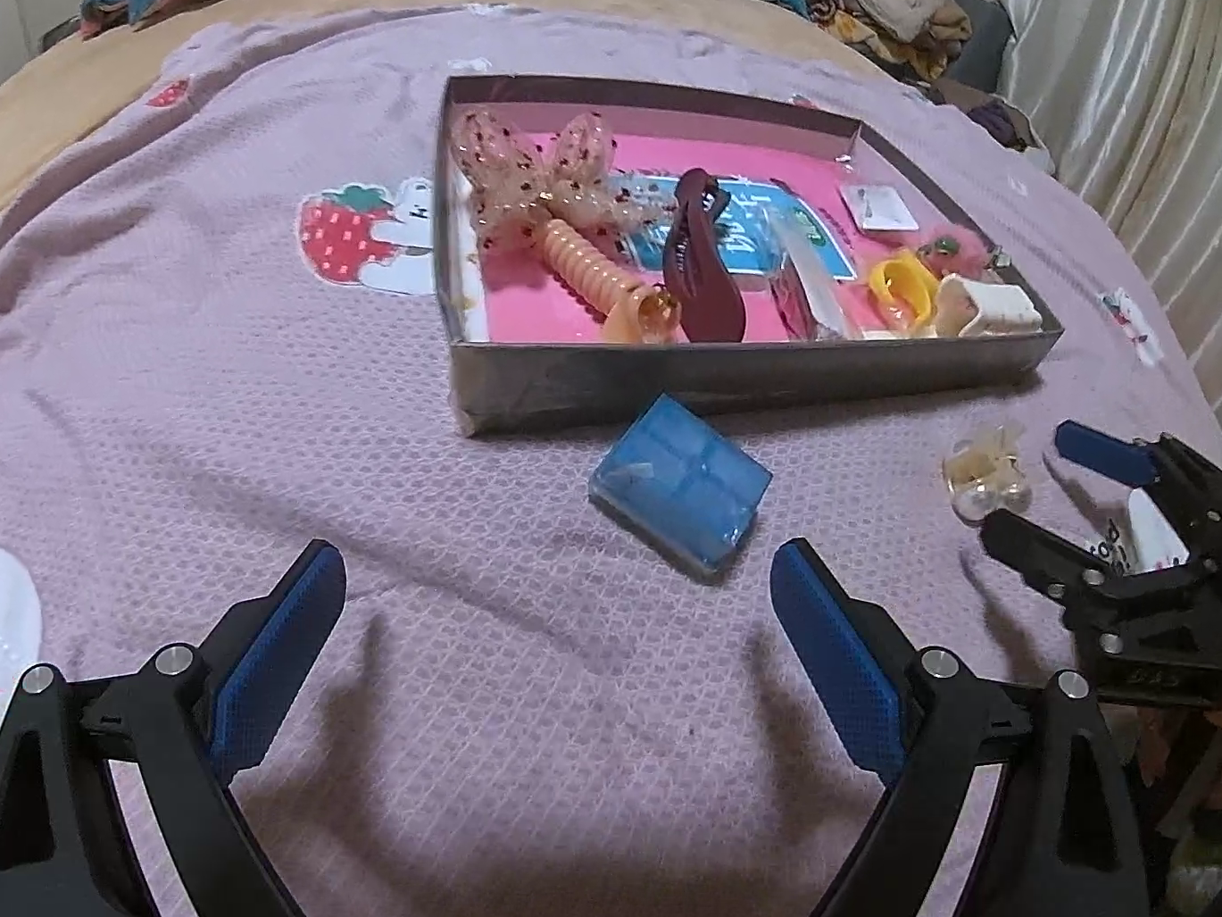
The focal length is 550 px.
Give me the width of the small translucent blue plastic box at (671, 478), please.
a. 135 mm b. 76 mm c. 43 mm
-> c
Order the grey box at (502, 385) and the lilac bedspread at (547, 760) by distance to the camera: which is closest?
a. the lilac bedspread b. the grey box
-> a
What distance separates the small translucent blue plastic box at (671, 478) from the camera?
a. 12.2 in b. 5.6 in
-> b
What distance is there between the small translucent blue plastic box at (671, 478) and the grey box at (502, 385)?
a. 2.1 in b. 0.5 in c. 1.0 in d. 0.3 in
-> a
